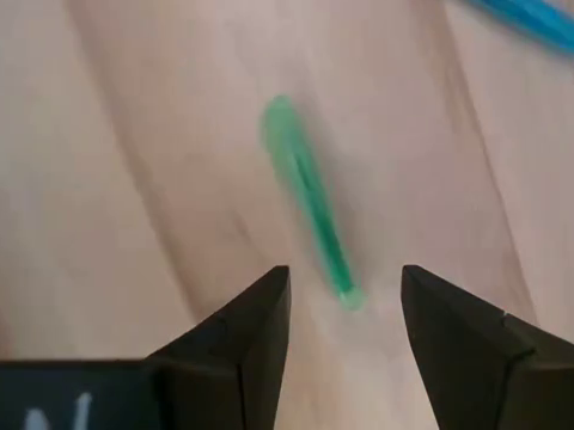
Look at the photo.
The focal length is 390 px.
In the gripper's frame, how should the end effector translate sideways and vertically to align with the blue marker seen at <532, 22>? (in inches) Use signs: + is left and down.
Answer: -3.0, -3.0
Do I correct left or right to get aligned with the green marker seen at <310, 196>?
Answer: left
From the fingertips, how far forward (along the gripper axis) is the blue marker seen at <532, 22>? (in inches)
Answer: 3.0
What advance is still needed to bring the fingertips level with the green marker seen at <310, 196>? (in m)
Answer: 0.054
